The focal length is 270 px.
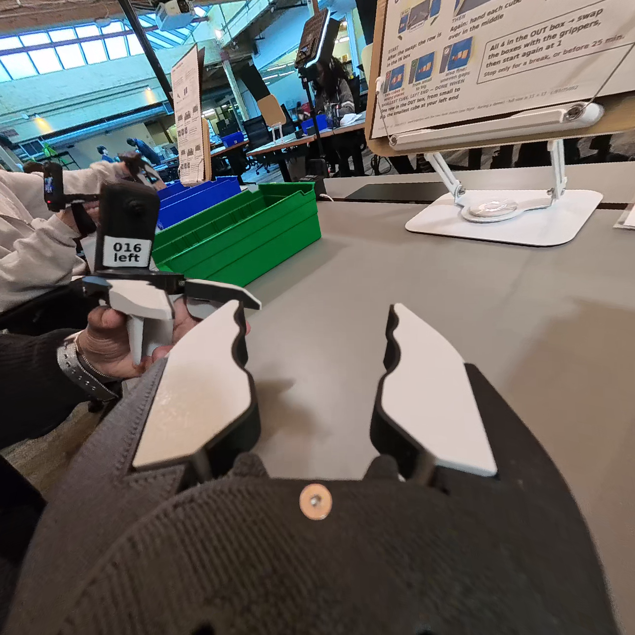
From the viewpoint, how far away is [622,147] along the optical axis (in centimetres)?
201.2

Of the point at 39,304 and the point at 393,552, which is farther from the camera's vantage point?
the point at 39,304

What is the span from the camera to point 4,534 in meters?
0.258

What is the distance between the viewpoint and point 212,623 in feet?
0.123

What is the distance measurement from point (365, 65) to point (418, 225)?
1975 millimetres

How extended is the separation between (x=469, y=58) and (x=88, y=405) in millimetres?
1943

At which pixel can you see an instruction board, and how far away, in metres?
(498, 62), 0.271 metres

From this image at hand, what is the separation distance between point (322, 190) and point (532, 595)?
2.647 feet

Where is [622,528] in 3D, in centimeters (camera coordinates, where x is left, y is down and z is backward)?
(-16.0, 11.1, -14.0)

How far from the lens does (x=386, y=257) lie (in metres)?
0.413

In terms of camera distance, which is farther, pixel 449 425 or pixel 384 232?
pixel 384 232

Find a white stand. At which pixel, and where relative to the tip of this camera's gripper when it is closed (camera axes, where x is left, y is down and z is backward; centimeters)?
(505, 216), offset (-27.4, -14.0, -24.3)

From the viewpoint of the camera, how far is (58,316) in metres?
0.812

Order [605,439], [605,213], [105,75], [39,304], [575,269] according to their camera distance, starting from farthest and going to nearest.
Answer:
[105,75] > [39,304] > [605,213] > [575,269] > [605,439]

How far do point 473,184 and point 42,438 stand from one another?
2.148 metres

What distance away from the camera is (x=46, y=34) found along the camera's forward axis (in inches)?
171.46

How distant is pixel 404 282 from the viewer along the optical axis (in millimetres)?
355

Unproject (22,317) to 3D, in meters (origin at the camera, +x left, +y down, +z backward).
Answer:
(0.820, 0.000, -0.740)

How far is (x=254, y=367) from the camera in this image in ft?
1.021
